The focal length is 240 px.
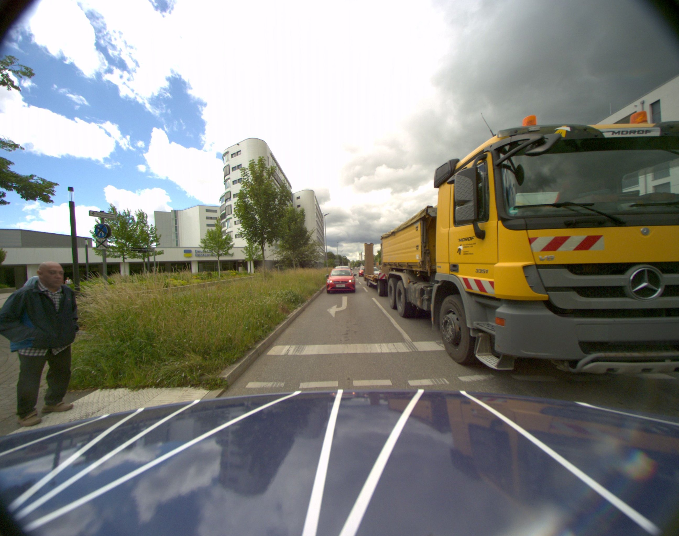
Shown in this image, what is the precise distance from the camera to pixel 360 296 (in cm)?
1313

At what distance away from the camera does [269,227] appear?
1249 centimetres

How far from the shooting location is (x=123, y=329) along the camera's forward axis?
445 centimetres

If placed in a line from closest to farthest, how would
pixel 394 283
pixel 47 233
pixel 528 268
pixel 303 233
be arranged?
pixel 528 268 < pixel 394 283 < pixel 303 233 < pixel 47 233

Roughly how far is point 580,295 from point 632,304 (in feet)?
1.79

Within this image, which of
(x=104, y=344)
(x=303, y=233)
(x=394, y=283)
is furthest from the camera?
(x=303, y=233)

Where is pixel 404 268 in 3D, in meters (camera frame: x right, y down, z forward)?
(1.61, -0.06, 6.08)

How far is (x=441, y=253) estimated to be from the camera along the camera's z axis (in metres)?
3.78

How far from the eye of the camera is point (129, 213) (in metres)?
19.9

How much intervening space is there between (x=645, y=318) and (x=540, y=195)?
2516 mm

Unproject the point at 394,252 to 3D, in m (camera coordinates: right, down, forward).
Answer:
(1.61, -0.56, 7.23)

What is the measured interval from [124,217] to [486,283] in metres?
26.3

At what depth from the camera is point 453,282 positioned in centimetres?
340

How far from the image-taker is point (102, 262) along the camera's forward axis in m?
37.3

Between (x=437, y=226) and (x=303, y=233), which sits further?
(x=303, y=233)

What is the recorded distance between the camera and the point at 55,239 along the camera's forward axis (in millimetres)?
43405

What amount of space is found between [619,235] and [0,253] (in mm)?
49172

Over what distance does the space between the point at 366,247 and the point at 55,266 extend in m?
55.2

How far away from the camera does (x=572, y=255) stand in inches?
98.4

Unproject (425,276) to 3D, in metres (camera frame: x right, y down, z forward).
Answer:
(1.79, 0.12, 5.04)

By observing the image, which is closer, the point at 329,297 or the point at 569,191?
the point at 569,191

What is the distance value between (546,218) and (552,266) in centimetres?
191
